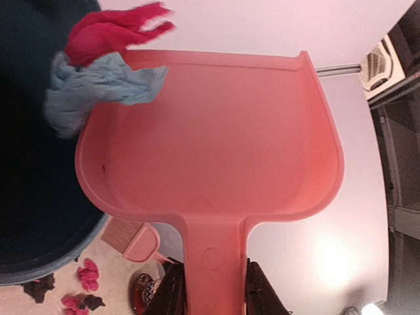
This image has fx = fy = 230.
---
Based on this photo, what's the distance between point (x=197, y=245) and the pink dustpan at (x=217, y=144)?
6.6 cm
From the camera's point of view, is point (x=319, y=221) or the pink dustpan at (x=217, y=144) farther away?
point (x=319, y=221)
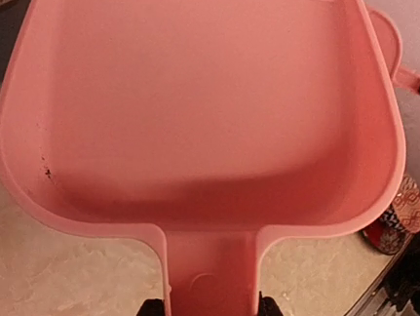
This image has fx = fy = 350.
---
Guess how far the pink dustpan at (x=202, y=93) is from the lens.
13.5 cm
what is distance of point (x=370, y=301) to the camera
46.2 cm
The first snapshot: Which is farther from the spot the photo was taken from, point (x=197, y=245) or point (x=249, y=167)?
point (x=249, y=167)
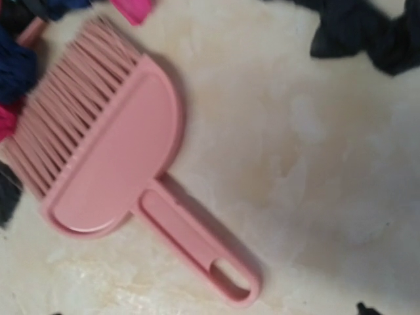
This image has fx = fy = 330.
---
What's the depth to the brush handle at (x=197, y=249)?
17.0 cm
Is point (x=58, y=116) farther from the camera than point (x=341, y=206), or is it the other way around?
point (x=58, y=116)
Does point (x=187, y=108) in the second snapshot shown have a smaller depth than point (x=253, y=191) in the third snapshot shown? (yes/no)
yes
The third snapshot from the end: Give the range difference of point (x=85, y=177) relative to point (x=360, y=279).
-64.3 cm
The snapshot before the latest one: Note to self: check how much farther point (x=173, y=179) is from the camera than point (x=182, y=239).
4.2 cm
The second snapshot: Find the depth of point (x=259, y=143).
13.3 cm
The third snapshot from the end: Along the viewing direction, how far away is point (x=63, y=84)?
10.2 cm
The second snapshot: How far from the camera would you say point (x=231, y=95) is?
13.6 cm
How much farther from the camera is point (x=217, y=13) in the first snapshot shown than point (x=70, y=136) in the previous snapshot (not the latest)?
28.1 cm
